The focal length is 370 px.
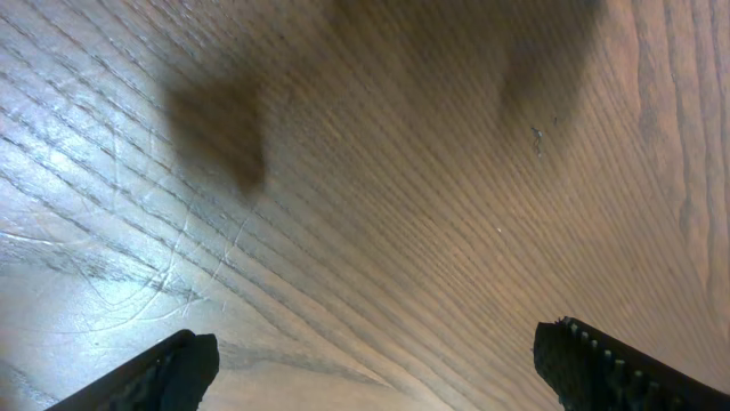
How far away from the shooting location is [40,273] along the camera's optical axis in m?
0.116

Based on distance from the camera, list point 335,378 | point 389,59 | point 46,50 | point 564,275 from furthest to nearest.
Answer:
point 564,275 → point 335,378 → point 389,59 → point 46,50

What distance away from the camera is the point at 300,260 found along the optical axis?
0.476 feet

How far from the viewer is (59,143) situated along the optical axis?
103 mm

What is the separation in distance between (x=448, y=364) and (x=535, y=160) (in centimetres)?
11.9

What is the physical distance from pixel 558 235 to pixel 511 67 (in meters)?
0.094

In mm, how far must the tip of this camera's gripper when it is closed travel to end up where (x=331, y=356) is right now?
86

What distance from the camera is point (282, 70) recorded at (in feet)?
0.376

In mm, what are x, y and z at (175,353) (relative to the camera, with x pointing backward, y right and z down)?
(-82, -43, 32)

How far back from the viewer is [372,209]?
0.147 m

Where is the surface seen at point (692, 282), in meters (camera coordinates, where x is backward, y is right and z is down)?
(-0.260, 0.230, 0.053)

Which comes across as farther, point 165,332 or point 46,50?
point 165,332

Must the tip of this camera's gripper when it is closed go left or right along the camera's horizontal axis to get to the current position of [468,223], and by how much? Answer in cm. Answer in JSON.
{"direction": "right", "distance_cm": 4.6}

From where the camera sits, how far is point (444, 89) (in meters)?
0.135

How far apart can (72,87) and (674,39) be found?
0.228 meters

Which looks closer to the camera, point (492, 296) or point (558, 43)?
point (558, 43)

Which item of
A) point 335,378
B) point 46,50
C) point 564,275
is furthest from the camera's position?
point 564,275

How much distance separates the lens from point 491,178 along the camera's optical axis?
0.525 feet

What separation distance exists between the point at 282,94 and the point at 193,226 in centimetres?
5.4

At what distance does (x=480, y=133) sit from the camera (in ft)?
0.487

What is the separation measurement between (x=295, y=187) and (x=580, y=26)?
126mm

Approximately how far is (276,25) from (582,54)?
4.76 inches

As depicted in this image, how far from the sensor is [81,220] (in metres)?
0.113

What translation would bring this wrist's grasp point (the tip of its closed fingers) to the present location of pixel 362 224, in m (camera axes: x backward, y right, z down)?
(-0.053, -0.001, -0.027)

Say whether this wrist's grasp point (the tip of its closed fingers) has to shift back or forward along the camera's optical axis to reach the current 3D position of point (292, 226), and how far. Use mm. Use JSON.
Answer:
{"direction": "forward", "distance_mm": 43}

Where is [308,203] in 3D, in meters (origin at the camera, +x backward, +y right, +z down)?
(-0.136, -0.022, -0.002)

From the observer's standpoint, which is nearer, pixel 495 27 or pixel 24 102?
pixel 24 102
